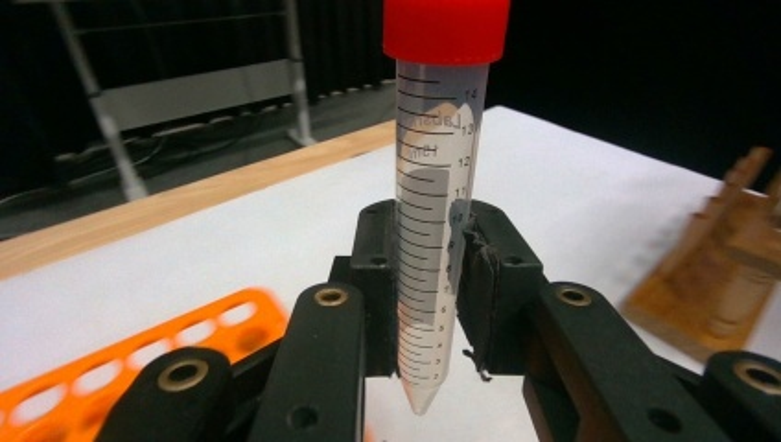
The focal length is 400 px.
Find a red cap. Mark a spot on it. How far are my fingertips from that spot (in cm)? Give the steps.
Where the fingertips would meet: pixel (424, 248), depth ~ 11.4 cm
Red cap: pixel (441, 32), depth ~ 5.9 cm
Forward = object depth - fingertip depth = 5.9 - 11.4 = -5.5 cm
Right of the fingertips ~ -0.2 cm
Down from the fingertips ~ -3.6 cm
Total distance = sqrt(forward**2 + right**2 + down**2) = sqrt((-5.5)**2 + (-0.2)**2 + (-3.6)**2) = 6.6 cm
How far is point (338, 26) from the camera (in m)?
2.217
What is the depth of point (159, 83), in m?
1.458
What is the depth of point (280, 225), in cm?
36.7
